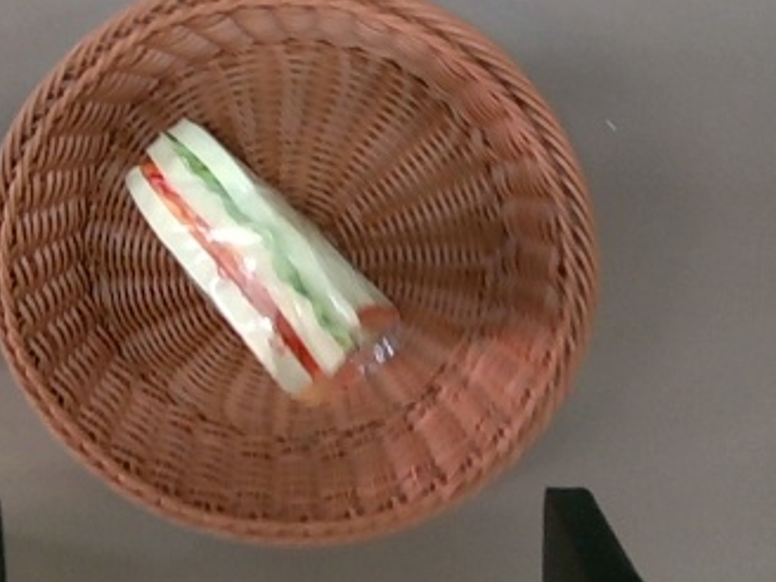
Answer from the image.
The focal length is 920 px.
The basket near x=69, y=370 gets reached by a sideways scan starting at the image centre if the scan goes which way, right or left? -> left
Is the basket near x=69, y=370 neither right of the centre nor in the exact middle of the photo? -> yes
